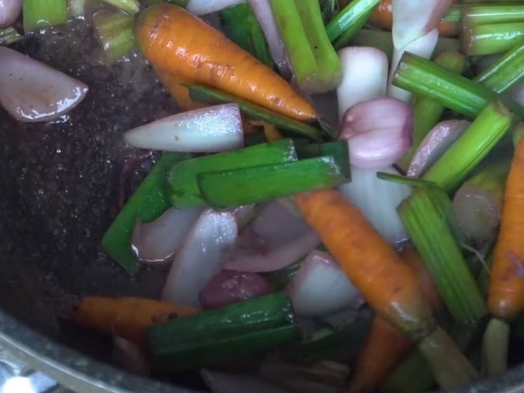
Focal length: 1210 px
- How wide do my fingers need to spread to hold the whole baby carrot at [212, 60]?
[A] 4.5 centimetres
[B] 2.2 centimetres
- B
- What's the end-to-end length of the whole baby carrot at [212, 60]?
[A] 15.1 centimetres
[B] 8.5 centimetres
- B
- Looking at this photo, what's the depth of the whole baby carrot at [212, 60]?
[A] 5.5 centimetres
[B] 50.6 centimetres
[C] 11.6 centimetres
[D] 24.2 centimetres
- B
